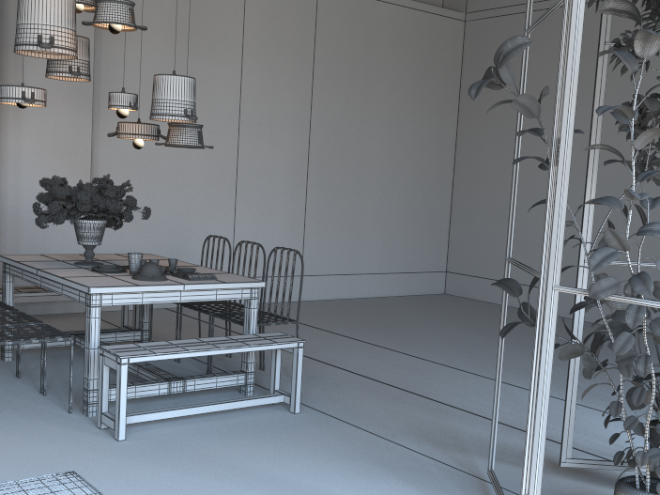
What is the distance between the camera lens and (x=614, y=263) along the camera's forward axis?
4282 millimetres

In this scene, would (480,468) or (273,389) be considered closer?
(480,468)

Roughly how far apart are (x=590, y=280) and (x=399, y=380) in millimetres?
4408

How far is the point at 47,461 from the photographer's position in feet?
13.7

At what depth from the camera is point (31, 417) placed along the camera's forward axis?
193 inches

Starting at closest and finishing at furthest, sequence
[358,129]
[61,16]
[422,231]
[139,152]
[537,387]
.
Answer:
[537,387] → [61,16] → [139,152] → [358,129] → [422,231]

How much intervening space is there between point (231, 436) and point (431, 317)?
5.14 m

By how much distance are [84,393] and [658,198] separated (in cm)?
349

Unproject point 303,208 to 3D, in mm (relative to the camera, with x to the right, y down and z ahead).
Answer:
(-319, -477, 10125)

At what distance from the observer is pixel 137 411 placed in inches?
202

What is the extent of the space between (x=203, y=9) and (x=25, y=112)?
7.55 feet

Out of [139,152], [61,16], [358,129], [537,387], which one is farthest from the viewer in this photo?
[358,129]

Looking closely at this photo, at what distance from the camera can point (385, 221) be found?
10954mm

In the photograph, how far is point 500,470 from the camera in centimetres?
445

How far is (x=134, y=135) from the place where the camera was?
6.41 m

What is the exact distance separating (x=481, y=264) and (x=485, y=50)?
2.86 metres

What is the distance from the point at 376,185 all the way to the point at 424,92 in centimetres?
146

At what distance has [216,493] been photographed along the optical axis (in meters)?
3.89

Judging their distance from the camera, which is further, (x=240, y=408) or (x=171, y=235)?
(x=171, y=235)

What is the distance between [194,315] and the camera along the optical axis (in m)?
8.77

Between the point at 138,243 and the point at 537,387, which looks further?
the point at 138,243

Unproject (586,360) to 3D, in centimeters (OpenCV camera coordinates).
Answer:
(111, 49, 358)

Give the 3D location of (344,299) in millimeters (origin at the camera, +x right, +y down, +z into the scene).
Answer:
(180, 661, 10626)
